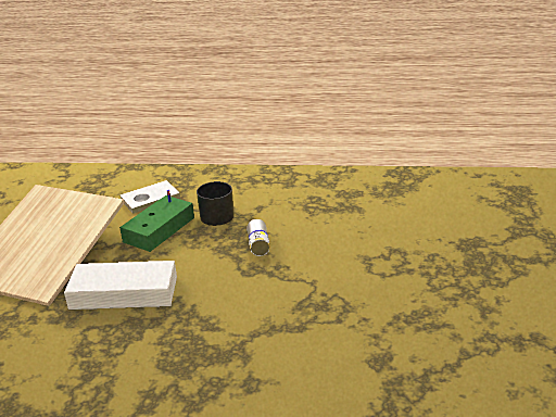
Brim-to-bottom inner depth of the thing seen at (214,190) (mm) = 35 millimetres
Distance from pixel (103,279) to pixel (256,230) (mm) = 204 millimetres
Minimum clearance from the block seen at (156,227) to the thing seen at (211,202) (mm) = 7 millimetres
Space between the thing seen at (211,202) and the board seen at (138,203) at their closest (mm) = 59 millimetres
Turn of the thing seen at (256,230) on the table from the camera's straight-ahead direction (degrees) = 5°
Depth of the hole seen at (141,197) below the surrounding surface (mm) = 7 millimetres
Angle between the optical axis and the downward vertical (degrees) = 59°
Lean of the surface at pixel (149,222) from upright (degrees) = 88°
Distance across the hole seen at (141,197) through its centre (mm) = 24 millimetres
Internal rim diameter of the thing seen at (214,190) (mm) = 47 millimetres
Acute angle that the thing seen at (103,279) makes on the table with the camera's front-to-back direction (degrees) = 88°
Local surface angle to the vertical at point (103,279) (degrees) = 90°
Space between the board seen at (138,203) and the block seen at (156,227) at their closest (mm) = 20 millimetres
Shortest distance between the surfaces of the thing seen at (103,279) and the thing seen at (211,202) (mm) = 123 millimetres
